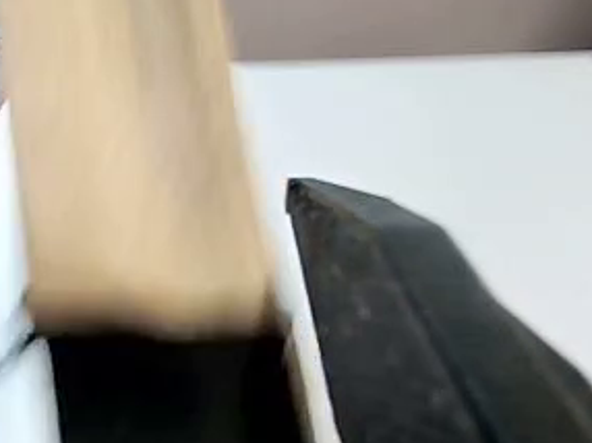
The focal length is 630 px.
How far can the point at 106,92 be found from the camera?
107mm

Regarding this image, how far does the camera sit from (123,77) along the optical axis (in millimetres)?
108

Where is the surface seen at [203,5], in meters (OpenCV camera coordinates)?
(-0.017, -0.041, 0.114)

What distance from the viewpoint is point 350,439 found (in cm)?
8.6

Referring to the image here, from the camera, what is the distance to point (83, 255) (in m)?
0.103

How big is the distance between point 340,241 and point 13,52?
0.069 metres

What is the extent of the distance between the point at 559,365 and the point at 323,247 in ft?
0.104

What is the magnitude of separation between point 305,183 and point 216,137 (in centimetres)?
1.9

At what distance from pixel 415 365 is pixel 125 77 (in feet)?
0.229

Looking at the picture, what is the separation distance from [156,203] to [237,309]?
22 mm

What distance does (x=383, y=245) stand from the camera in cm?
7.6

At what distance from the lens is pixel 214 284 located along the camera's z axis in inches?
4.17

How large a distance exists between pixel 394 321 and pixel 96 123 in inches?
2.46

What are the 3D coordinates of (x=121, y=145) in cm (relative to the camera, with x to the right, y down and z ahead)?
(-3.0, -1.3, 10.6)

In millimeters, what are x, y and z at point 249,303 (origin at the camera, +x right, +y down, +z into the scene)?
(-8, 14, 107)

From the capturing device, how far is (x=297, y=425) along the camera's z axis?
108 millimetres

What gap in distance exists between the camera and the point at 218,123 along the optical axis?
0.361 ft

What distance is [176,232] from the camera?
0.106 m
